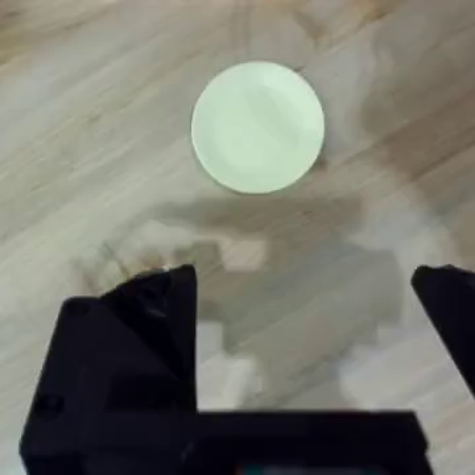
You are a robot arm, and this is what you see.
Estimate the cream plate's real width, not how big it looks in the image. (in millimeters) Format: JSON Answer: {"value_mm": 117}
Depth of the cream plate from the viewer in millimeters? Format: JSON Answer: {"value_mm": 420}
